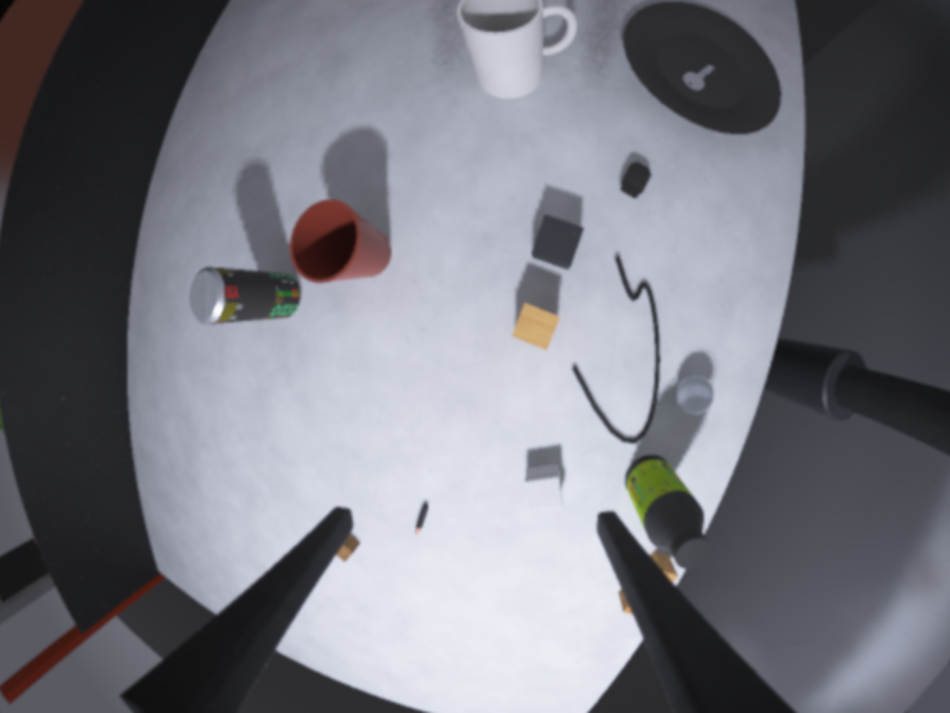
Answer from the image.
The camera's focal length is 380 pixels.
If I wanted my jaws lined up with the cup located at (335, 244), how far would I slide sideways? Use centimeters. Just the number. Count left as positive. 15.8
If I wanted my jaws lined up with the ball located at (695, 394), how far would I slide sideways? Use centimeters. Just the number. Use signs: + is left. -19.7
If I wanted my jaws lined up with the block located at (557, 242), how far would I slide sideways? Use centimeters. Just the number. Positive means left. -6.1
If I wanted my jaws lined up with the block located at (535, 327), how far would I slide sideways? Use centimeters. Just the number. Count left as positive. -4.1
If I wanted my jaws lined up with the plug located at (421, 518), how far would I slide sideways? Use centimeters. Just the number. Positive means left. 8.3
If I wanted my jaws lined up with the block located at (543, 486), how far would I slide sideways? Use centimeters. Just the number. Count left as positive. -5.3
